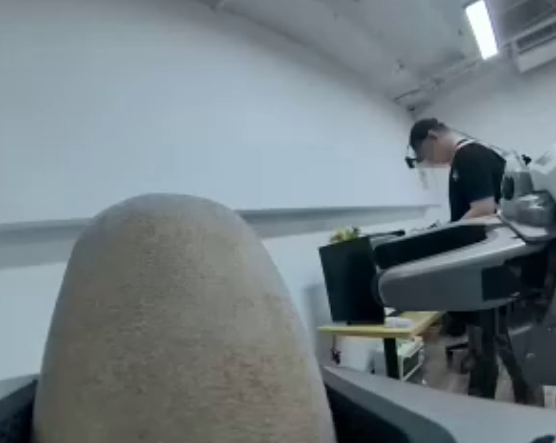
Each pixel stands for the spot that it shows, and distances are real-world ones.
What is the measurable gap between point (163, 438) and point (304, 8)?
9.474 feet

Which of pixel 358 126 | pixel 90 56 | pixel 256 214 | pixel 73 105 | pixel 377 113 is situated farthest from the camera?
pixel 377 113

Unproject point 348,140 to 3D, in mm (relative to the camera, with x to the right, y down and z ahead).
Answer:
(648, -721, 2652)

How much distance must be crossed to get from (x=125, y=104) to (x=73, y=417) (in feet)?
4.674

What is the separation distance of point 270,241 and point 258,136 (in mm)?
654

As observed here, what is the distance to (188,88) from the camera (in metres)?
1.474

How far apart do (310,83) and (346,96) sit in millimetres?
621

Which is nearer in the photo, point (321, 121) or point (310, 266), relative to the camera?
point (310, 266)

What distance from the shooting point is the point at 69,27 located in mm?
1036

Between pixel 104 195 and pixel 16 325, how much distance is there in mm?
629

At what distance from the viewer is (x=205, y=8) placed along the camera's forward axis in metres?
1.827

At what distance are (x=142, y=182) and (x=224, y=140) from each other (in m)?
0.581

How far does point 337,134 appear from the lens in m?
2.527

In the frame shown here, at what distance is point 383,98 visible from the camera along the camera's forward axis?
12.572 ft

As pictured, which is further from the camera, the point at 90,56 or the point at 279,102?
the point at 279,102

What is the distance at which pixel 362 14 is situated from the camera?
2.579 meters

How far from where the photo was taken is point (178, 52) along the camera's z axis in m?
1.504

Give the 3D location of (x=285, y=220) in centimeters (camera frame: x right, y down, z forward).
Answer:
(5.3, -0.7, 198.8)

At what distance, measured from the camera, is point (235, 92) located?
174.6cm

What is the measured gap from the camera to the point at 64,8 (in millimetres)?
1033

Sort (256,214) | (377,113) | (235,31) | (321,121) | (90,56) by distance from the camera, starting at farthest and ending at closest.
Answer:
(377,113) > (321,121) > (235,31) > (256,214) > (90,56)

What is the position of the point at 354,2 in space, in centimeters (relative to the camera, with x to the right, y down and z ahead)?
(81.7, -199.2, 242.2)

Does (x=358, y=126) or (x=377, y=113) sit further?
(x=377, y=113)
